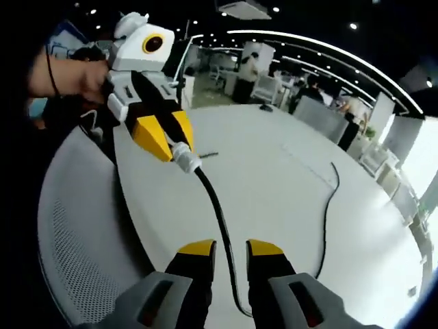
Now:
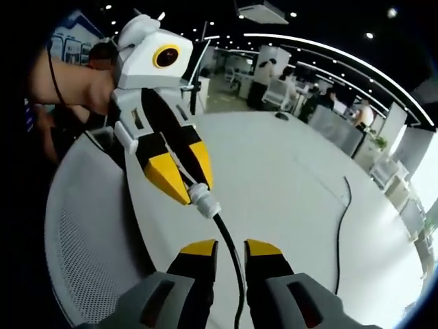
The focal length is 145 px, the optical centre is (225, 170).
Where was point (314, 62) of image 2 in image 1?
[299, 56]
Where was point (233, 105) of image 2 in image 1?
[218, 102]
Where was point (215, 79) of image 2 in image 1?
[200, 77]
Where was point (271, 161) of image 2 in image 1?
[256, 149]
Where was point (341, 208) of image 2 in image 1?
[328, 192]
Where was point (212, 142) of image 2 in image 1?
[198, 135]
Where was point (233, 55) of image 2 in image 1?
[217, 53]
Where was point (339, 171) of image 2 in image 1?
[326, 158]
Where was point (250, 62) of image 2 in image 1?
[235, 59]
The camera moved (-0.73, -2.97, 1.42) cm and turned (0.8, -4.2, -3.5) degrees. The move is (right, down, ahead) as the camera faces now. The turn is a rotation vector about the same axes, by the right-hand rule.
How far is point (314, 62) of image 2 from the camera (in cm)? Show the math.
In image 1: (299, 56)
Lens distortion: too large to triangulate
Depth by eye ≈ 343.2 cm
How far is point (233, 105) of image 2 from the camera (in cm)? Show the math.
In image 1: (218, 102)
Lens distortion: too large to triangulate
Depth by eye ≈ 325.3 cm
